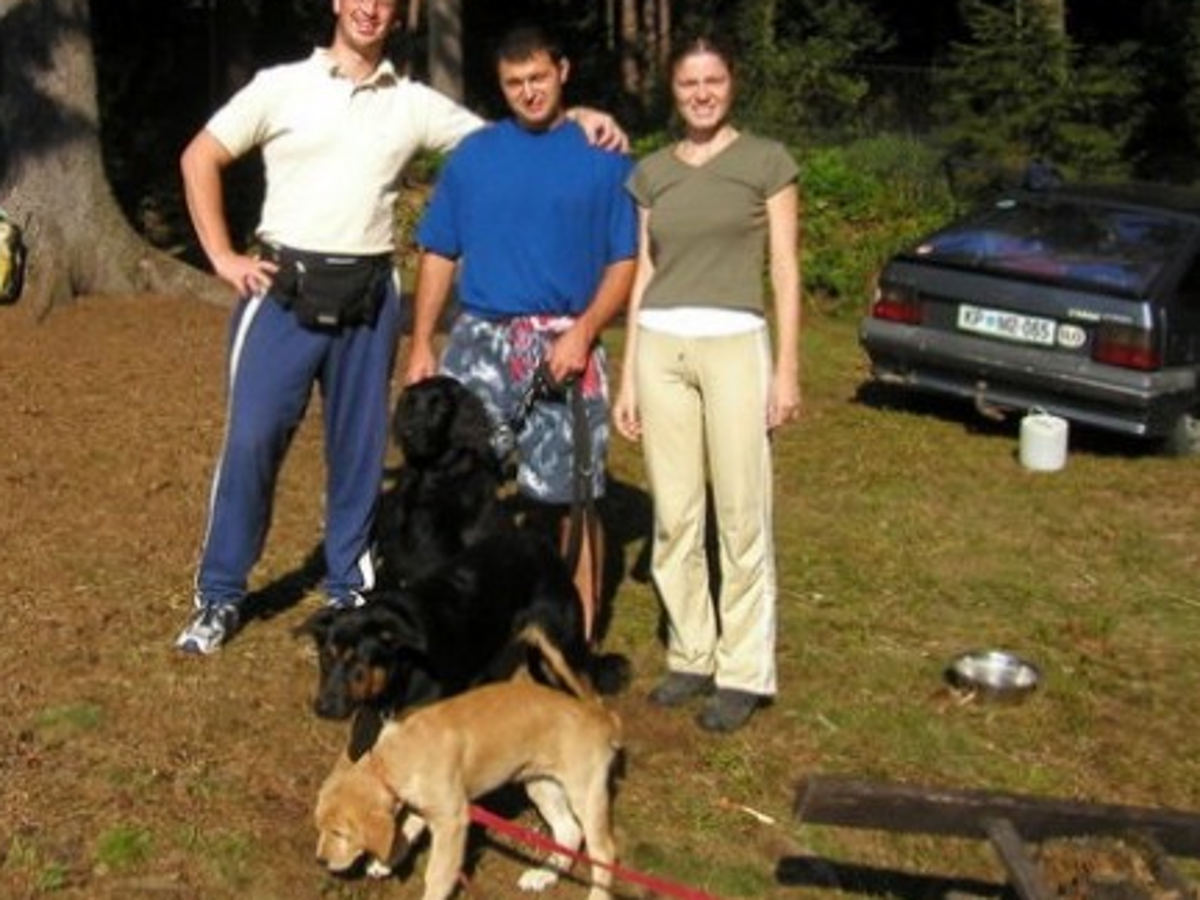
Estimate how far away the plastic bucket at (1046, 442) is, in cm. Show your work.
Edges: (1042, 411), (1042, 473)
Real size ~ 31.6 cm
Apparent size = 473 - 411 = 62 px
Focal length ~ 1620 px
Distance = focal length * real size / apparent size = 1620 * 31.6 / 62 = 825.7 cm
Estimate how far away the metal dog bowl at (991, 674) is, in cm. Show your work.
Edges: (943, 676), (1040, 676)
Real size ~ 30.2 cm
Apparent size = 1040 - 943 = 97 px
Distance = focal length * real size / apparent size = 1620 * 30.2 / 97 = 504.4 cm
